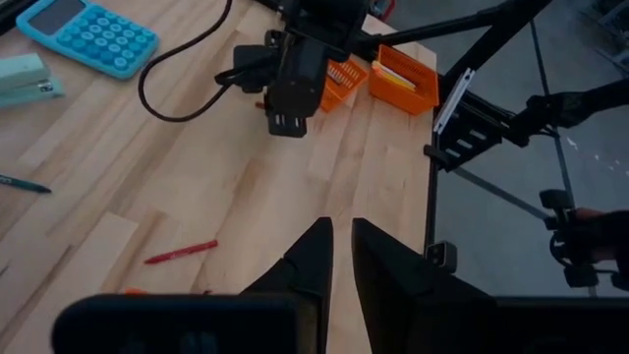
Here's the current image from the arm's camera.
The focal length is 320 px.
<question>So which is further, the surface at x=495, y=176 or the surface at x=257, y=53? Answer in JSON.</question>
<answer>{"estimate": "surface at x=495, y=176"}</answer>
<question>What's the depth to the surface at x=312, y=192, in cm? Answer in JSON.</question>
<answer>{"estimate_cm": 53.1}</answer>
<question>Does the surface at x=312, y=111 appear closer to the camera than the surface at x=430, y=155 in this picture? Answer in JSON.</question>
<answer>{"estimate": true}</answer>
<question>How far back from the lens is the surface at x=594, y=28, in cm? Answer in JSON.</question>
<answer>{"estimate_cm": 469.5}</answer>
<question>Less than 60 cm from the camera: is that where the surface at x=93, y=127 is? Answer in JSON.</question>
<answer>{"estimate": true}</answer>
<question>If you measured straight from the surface at x=594, y=28 to the surface at x=257, y=53 with a ruler, what would you get, in cm? Answer in JSON.</question>
<answer>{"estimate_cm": 634.2}</answer>
